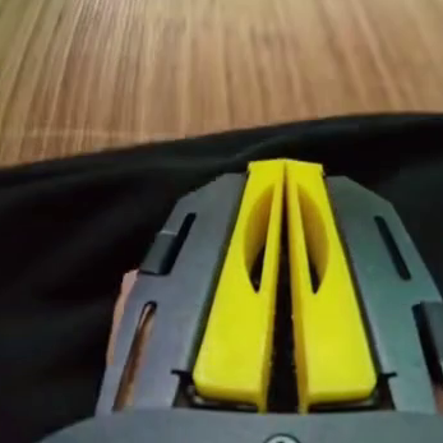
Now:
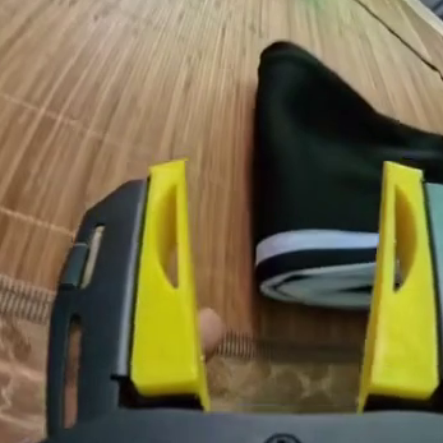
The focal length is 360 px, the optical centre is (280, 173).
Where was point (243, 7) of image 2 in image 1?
[242, 5]
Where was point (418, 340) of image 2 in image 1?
moved
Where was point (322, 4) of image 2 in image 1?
out of view
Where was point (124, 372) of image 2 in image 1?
on the gripper
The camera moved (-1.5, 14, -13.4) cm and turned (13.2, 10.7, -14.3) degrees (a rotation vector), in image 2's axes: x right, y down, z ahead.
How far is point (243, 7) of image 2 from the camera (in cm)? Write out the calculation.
Match in image 1: (242, 5)
Lens distortion: too large to triangulate
Depth ~ 48.4 cm
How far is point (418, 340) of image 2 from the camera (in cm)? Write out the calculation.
Match in image 1: it moved, so can't triangulate
Depth ~ 6.8 cm
